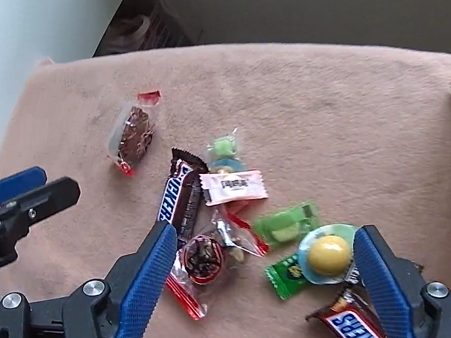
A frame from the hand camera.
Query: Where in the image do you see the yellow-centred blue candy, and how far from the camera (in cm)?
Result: (327, 254), 18 cm
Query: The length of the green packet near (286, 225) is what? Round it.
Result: 4 cm
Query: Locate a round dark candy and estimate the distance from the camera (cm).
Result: (204, 257), 19 cm
